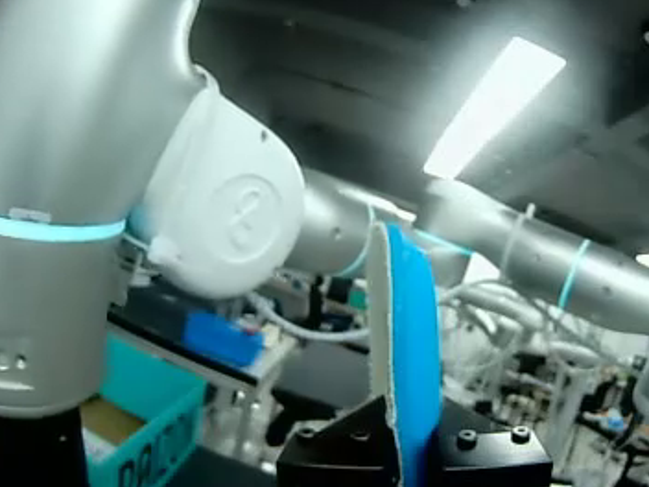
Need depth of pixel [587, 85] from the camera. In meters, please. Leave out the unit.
2.023

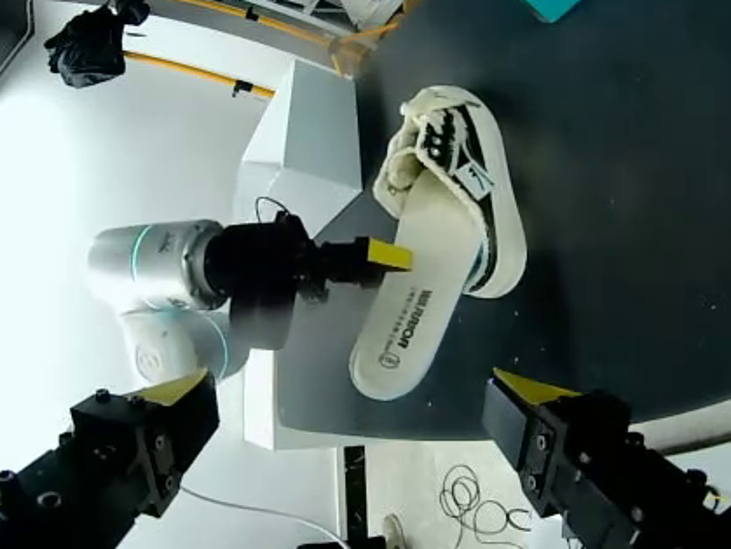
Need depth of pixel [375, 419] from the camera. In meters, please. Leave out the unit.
0.466

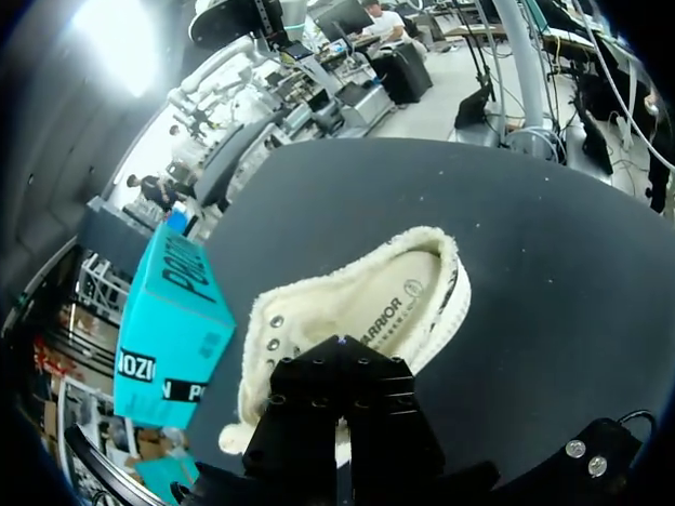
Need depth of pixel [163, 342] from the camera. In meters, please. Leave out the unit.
0.228

